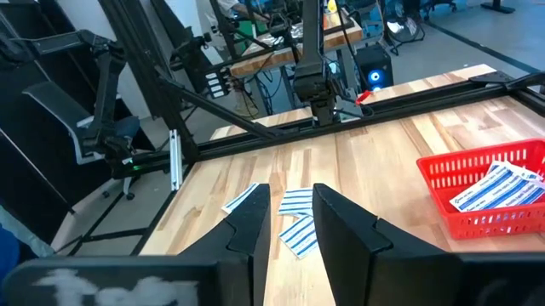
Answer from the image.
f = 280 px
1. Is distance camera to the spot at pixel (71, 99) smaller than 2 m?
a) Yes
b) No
b
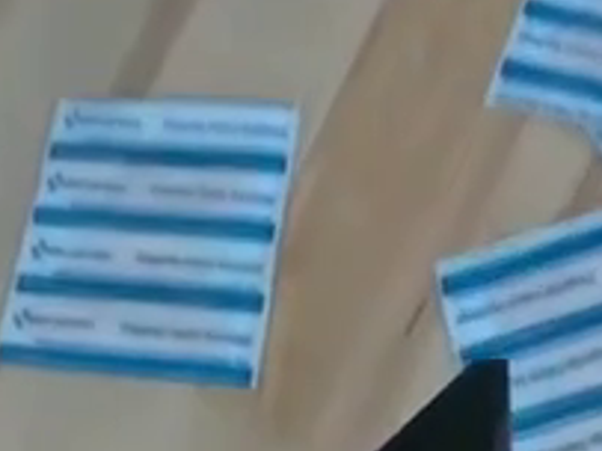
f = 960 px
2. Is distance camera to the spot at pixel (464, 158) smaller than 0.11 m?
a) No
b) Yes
a
